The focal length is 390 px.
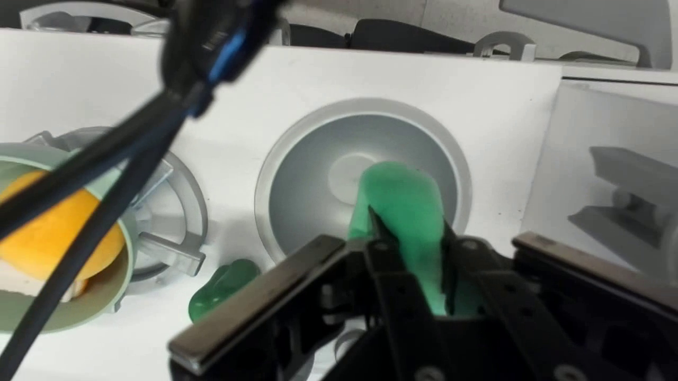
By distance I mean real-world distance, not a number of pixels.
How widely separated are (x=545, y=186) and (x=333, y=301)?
0.217 metres

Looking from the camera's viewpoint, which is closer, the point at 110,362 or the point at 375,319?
the point at 375,319

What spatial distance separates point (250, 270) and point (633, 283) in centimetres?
23.5

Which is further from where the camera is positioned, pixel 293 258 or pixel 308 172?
pixel 308 172

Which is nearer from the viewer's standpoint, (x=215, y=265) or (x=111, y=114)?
(x=111, y=114)

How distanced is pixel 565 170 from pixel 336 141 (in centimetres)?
15.3

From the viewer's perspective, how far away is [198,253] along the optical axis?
0.895 ft

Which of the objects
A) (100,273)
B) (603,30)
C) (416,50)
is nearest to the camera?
(100,273)

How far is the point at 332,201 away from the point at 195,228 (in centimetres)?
10.2

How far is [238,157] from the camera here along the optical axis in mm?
272

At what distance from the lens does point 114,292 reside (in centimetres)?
23.0

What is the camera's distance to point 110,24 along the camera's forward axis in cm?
33.4

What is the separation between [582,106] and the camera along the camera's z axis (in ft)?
0.795

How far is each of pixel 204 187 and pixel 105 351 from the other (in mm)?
174

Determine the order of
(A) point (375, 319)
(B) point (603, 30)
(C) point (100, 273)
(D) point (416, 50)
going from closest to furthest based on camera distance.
1. (A) point (375, 319)
2. (C) point (100, 273)
3. (B) point (603, 30)
4. (D) point (416, 50)

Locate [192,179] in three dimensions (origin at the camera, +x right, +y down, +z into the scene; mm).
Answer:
(-102, -8, 271)

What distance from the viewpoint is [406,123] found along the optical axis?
0.268m

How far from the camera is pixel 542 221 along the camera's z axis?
27.4 cm

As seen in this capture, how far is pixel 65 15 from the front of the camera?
12.14 inches

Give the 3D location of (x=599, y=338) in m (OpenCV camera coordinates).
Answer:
(0.069, 0.039, 0.102)

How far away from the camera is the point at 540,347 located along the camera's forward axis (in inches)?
2.96

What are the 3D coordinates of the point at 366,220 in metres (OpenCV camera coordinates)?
(0.012, 0.013, 0.162)

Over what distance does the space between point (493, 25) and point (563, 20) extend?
2.314 ft
